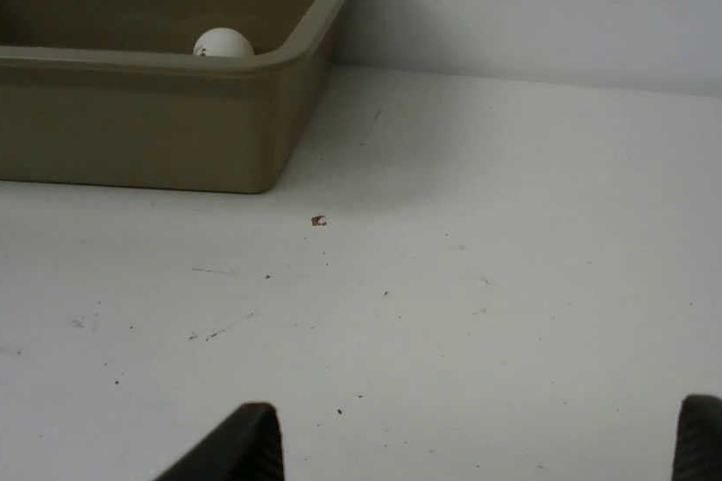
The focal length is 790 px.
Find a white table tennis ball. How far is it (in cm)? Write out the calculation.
Pixel: (224, 43)
Opposite edges: (196, 42), (248, 42)
Span in pixels = 248 - 196 = 52 px
Physical span ~ 3.4 cm
Distance = focal length * physical span / span in pixels = 790 * 3.4 / 52 = 51.7 cm
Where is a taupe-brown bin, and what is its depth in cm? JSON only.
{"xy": [46, 85], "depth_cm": 39.5}
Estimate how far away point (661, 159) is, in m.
0.487
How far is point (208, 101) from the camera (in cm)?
39.2
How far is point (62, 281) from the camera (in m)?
0.384
